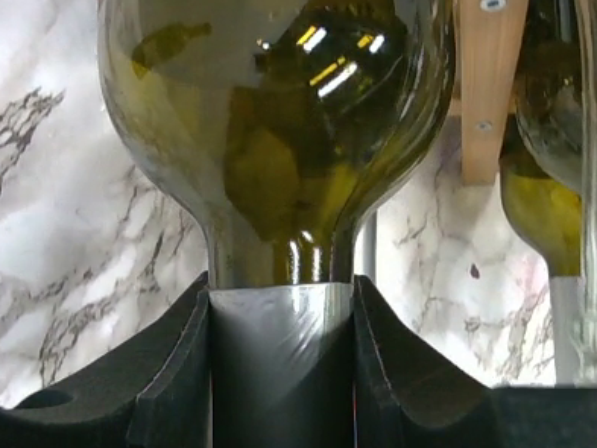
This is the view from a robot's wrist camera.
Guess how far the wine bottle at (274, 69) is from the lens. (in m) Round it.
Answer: Around 0.10 metres.
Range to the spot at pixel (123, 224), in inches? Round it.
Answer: Around 10 inches.
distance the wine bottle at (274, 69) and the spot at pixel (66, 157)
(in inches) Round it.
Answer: Around 7 inches.
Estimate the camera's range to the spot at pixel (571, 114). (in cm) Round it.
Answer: Around 20 centimetres.
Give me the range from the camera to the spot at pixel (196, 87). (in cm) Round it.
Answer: Around 10 centimetres.
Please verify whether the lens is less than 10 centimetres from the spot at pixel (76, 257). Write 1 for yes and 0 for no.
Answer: 0
